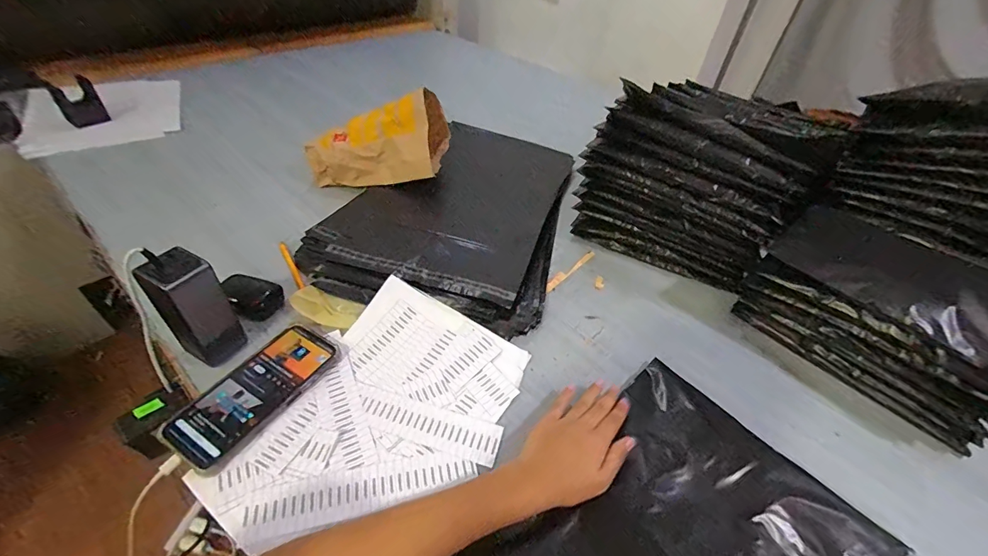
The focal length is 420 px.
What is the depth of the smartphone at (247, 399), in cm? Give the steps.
Edge pixels: (177, 455), (327, 339)
Actual size across the line of sight: about 20.8 cm
Size in the image = sqrt((327 - 177)^2 + (455 - 339)^2) = 190 px
Distance = focal length * actual size / size in the image = 420 * 20.8 / 190 = 46.0 cm
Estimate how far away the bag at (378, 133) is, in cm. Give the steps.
Edge pixels: (314, 180), (447, 123)
Actual size across the line of sight: about 26.0 cm
Size in the image = sqrt((447 - 314)^2 + (180 - 123)^2) = 145 px
Distance = focal length * actual size / size in the image = 420 * 26.0 / 145 = 75.3 cm
